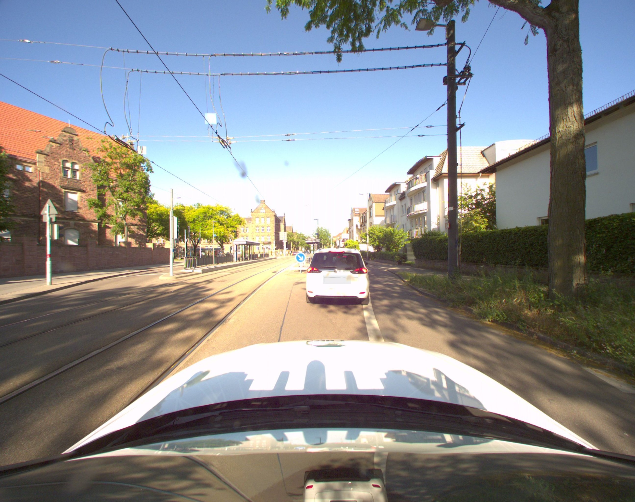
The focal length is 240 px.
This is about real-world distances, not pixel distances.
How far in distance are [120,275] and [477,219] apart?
27.0m

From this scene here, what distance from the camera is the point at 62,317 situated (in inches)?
234

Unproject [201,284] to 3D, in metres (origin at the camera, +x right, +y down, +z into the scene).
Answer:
(-5.86, 1.69, 11.60)

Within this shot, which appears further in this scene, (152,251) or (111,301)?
(152,251)

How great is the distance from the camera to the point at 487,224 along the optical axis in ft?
54.5

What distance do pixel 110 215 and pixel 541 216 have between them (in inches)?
1727

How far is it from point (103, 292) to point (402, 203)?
3286 cm

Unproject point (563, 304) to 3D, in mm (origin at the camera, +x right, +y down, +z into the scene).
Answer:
(4486, 1000, 4414)

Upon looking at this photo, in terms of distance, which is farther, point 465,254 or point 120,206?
point 120,206

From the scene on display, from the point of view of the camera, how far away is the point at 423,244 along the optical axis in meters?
17.3

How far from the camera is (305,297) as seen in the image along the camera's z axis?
25.3 ft

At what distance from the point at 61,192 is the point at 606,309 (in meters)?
46.2

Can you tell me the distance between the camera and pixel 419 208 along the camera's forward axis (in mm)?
26413

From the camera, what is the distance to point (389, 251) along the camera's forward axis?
29335mm

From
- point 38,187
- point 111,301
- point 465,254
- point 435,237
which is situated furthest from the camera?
point 38,187

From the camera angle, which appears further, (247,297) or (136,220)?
(136,220)

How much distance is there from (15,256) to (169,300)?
1562 cm

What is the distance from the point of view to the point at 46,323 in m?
5.58

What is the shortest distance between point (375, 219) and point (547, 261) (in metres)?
45.8

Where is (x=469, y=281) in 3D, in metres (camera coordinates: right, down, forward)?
(3.81, 0.81, 6.13)

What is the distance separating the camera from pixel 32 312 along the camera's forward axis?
21.5 ft

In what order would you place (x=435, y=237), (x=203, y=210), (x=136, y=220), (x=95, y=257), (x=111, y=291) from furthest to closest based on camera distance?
(x=203, y=210) > (x=136, y=220) > (x=95, y=257) > (x=435, y=237) > (x=111, y=291)

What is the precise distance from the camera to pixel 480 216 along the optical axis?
666 inches
